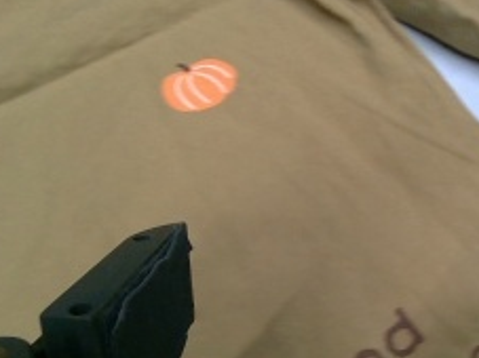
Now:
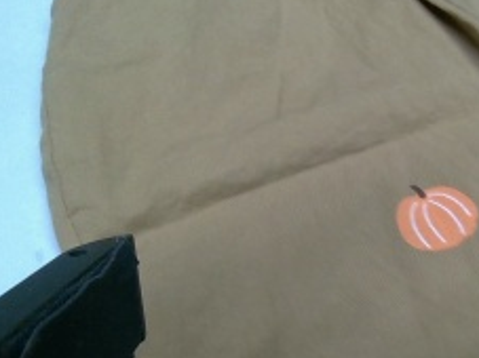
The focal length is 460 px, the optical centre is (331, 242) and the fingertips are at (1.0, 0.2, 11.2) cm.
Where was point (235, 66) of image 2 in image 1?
out of view
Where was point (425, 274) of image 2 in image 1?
[191, 130]
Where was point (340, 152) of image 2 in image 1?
[109, 48]
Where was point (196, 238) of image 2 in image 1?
out of view
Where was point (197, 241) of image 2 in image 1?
out of view
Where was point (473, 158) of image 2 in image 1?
[233, 33]
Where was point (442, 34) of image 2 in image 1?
out of view
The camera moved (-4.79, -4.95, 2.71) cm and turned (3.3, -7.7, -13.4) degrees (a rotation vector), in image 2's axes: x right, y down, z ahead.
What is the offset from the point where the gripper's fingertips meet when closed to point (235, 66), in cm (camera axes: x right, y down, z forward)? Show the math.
In image 1: out of view, so can't triangulate
Estimated depth ≈ 18.8 cm
Right of the camera = (x − centre x) × depth ÷ focal length = (235 − 331) × 18.8 ÷ 460 = -3.9 cm
Down from the camera = (y − centre y) × depth ÷ focal length = (66 − 242) × 18.8 ÷ 460 = -7.2 cm
From the fingertips = (right, down, depth) − fingertips = (-3.9, -7.2, 18.8) − (1.0, 0.2, 11.2) = (-4.9, -7.4, 7.6) cm
Is that point where the fingertips would close? no
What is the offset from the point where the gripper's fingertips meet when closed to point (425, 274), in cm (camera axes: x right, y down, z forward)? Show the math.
In image 1: (191, 130)
Lens distortion: small
With the camera's turn undone = (191, 130) rotated by (-3.3, 7.7, 13.4) degrees = (282, 139)
Parallax in x = 282 − 425 = -143 px
Pixels from centre = 282 − 331 = -49 px
Depth = (focal length × move right − pixels from centre × move ahead) ÷ parallax = (460 × (-4.79) − (-49) × 2.71) ÷ (-143) = (-2203.4 − (-132.79)) ÷ (-143) = -2070.61 ÷ (-143) = 14.5 cm
Right of the camera = (x − centre x) × depth ÷ focal length = (425 − 331) × 14.5 ÷ 460 = 3.0 cm
Down from the camera = (y − centre y) × depth ÷ focal length = (274 − 242) × 14.5 ÷ 460 = 1.0 cm
From the fingertips = (right, down, depth) − fingertips = (3.0, 1.0, 14.5) − (1.0, 0.2, 11.2) = (2.0, 0.8, 3.3) cm
Is that point where the fingertips would close? no
